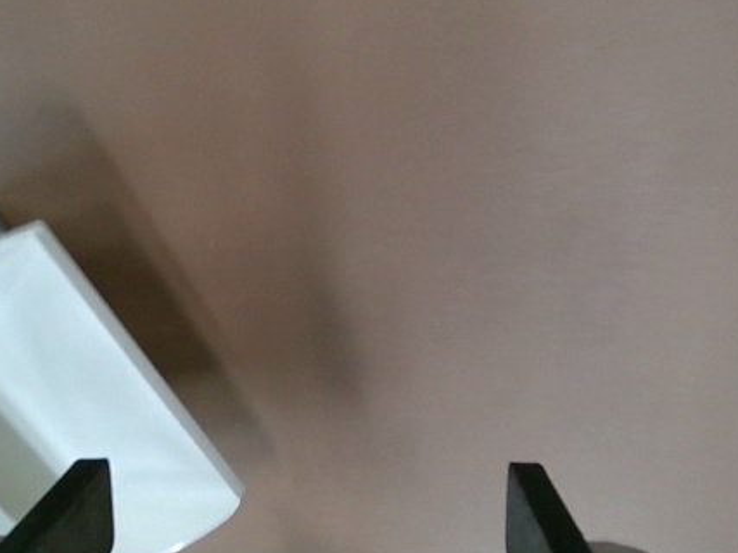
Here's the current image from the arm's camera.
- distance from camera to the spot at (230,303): 51.1 cm
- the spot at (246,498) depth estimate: 66.5 cm
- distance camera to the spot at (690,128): 34.3 cm
